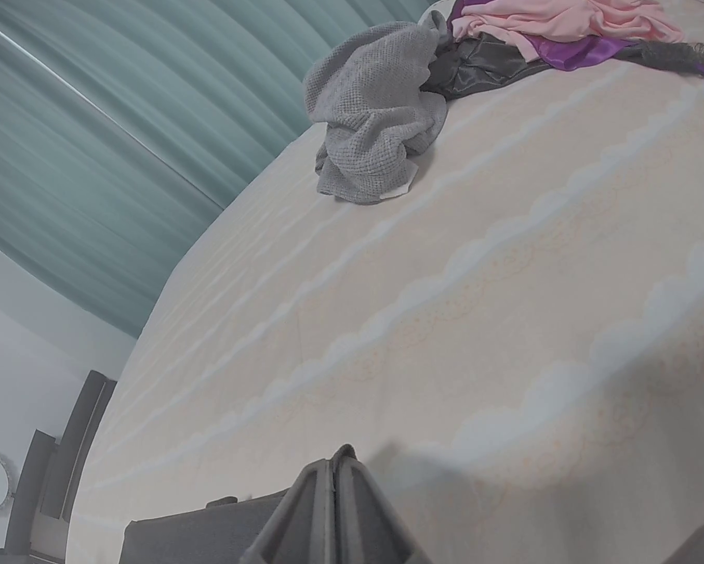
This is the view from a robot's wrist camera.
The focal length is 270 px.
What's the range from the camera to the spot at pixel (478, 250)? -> The camera is 135mm from the spot at pixel (478, 250).
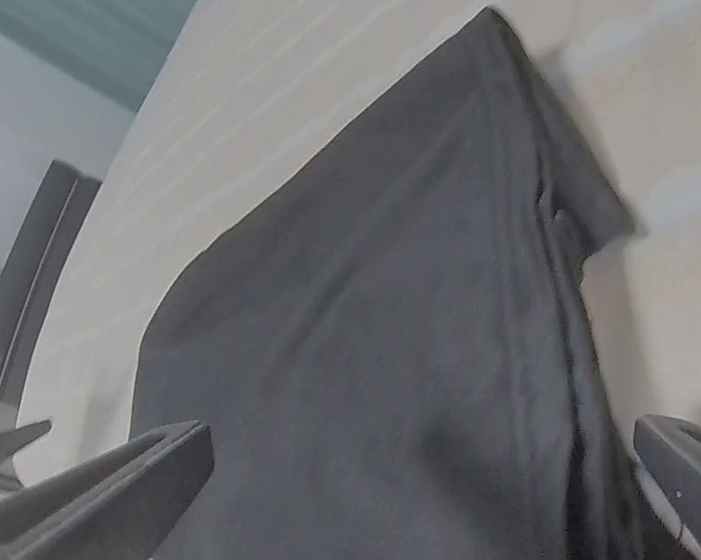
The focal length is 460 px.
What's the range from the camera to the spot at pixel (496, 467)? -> The camera is 113mm from the spot at pixel (496, 467).
